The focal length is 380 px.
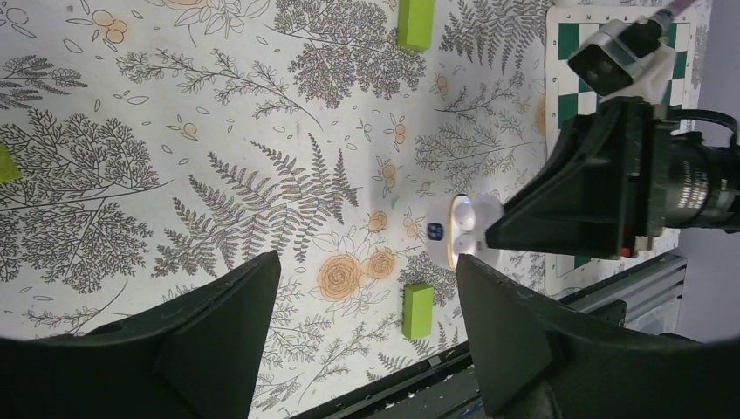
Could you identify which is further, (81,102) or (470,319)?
(81,102)

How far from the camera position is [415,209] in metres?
0.344

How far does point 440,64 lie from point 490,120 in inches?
3.18

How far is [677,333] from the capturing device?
0.706 m

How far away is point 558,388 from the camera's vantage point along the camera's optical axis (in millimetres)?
70

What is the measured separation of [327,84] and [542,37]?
0.251 m

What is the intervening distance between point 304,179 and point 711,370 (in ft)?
0.864

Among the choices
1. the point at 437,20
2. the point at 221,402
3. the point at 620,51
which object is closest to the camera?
the point at 221,402

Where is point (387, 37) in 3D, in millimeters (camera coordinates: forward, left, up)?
(300, -12, 141)

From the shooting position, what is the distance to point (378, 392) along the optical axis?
362 millimetres

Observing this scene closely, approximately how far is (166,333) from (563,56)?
46.2 centimetres

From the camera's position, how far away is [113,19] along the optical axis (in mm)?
212

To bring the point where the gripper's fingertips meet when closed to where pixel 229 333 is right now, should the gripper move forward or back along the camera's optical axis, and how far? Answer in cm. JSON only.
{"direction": "back", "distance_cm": 5.1}

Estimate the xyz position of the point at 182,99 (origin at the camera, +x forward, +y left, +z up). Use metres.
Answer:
(0.236, 0.120, 0.072)

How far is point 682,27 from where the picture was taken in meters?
0.522

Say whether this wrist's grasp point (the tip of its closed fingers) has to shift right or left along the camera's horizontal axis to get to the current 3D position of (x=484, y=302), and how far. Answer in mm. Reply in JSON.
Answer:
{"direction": "right", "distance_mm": 36}

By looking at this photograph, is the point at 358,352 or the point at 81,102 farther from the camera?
the point at 358,352

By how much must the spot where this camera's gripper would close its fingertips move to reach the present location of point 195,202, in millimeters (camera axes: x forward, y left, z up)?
(102, 116, 26)

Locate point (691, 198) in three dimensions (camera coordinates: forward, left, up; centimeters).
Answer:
(23.4, -20.2, 0.9)

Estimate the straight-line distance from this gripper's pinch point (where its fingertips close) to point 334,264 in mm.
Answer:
167

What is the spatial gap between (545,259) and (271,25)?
1.286ft

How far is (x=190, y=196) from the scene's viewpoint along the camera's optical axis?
249 millimetres

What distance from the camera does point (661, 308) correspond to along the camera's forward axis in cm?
65.1

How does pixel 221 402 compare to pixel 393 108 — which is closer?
pixel 221 402

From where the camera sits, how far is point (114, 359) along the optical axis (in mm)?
55

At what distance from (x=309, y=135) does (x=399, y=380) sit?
25.4 cm

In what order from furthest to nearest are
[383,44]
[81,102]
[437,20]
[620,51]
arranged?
[437,20]
[383,44]
[620,51]
[81,102]
